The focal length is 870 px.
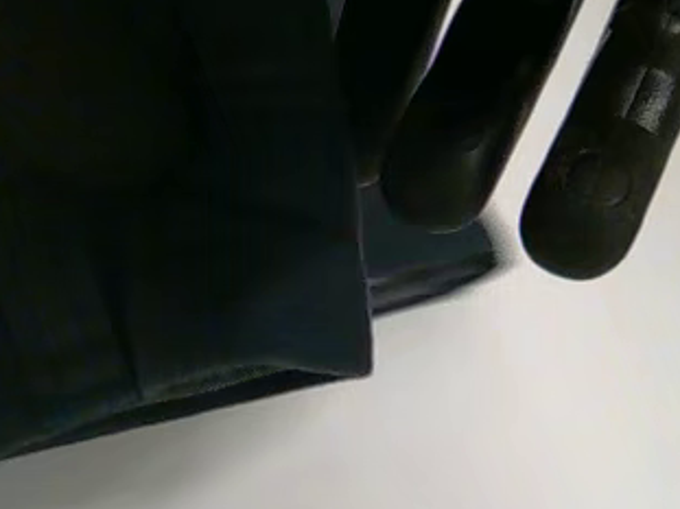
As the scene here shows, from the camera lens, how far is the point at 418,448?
275 mm

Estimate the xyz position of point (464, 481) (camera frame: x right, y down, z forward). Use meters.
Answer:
(0.041, 0.075, 0.284)

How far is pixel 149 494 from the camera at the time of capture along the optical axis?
0.687 feet

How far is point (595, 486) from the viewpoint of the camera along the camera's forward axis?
336 mm

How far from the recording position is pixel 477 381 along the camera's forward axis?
0.31m

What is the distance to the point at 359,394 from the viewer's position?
26.7 cm

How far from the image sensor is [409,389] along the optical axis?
28.2 centimetres

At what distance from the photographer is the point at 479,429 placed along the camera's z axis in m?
0.30

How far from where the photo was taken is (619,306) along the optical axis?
410 millimetres

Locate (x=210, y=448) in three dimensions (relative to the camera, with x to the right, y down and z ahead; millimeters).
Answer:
(-34, 51, 225)

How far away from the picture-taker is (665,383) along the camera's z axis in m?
0.41

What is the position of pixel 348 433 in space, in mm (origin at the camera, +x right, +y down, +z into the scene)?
(2, 53, 258)
